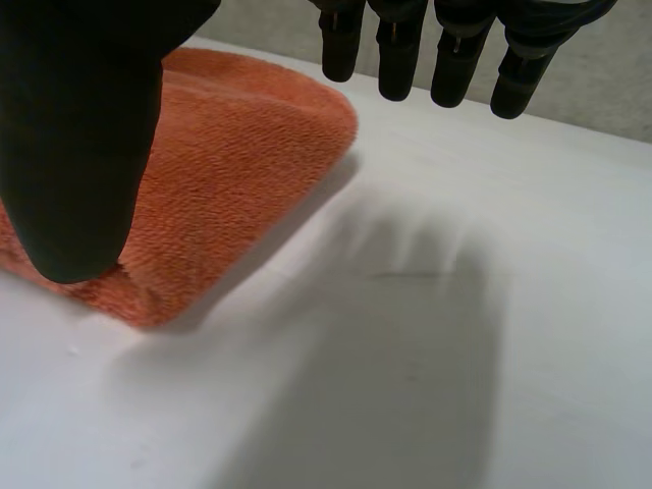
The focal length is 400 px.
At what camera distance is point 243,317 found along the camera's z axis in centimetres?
15.3

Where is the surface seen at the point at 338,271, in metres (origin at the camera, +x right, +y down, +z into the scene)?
(0.007, 0.014, 0.186)

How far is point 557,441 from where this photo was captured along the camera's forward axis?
125mm

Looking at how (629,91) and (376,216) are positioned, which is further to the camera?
(629,91)

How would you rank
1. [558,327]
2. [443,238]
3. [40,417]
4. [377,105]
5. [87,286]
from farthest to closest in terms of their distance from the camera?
[377,105], [443,238], [558,327], [87,286], [40,417]

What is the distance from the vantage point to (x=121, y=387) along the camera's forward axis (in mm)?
121

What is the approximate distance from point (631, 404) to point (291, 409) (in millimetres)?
120

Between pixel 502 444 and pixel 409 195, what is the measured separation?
0.17 m

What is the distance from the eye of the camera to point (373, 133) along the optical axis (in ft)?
1.21

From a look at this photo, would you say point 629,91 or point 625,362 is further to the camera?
point 629,91

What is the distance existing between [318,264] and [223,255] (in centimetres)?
4.5

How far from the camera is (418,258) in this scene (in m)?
0.20

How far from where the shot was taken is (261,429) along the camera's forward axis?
11.6cm

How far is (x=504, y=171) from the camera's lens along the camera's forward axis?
331 mm

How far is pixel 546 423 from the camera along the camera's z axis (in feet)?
0.43

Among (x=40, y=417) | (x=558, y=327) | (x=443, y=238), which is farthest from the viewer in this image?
(x=443, y=238)

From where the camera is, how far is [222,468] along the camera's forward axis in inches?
4.17

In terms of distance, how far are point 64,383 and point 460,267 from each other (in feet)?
0.56

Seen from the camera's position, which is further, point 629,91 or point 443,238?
point 629,91

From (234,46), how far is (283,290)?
28.33 inches

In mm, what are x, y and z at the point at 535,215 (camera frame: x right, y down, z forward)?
(141, -17, 265)

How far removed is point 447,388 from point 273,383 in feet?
0.20

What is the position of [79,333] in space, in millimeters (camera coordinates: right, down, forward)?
(-83, 32, 136)
